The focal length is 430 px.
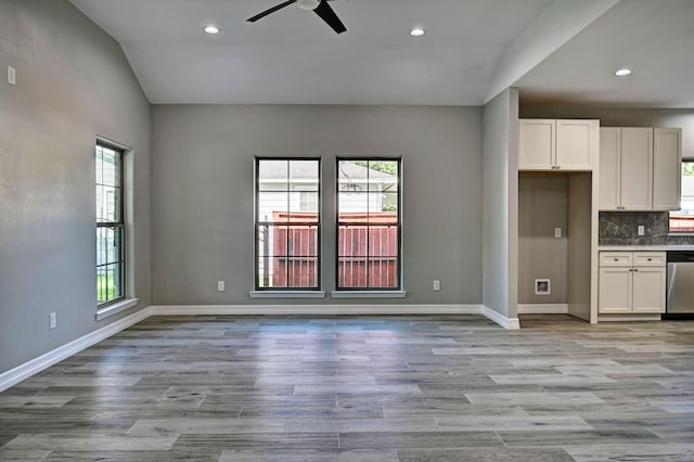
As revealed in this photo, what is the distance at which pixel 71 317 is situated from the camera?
381 cm

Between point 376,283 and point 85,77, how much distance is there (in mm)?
3946

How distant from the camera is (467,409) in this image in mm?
2695

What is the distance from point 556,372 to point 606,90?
3.30 m

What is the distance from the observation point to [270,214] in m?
5.69

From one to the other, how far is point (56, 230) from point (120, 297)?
1.54 metres

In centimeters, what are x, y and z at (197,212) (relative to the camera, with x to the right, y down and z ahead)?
(-193, -25, 555)

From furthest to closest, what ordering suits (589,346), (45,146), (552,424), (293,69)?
(293,69), (589,346), (45,146), (552,424)

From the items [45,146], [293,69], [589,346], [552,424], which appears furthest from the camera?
[293,69]

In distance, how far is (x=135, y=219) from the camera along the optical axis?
504 cm

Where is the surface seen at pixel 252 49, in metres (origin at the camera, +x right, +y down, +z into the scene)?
(-1.03, -1.98, 4.68)

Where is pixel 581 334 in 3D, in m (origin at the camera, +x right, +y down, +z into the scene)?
(2.48, 1.10, 4.55)

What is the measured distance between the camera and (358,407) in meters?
2.72

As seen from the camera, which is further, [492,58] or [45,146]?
[492,58]

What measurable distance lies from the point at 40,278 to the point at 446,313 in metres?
4.36

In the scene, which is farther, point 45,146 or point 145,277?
point 145,277

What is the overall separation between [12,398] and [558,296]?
225 inches

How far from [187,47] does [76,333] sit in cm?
311

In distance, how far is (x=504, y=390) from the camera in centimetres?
299

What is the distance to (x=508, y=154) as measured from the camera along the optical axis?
4797 mm

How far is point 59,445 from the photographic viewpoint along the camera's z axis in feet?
7.39

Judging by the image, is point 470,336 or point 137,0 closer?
point 137,0

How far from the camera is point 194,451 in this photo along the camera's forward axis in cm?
219
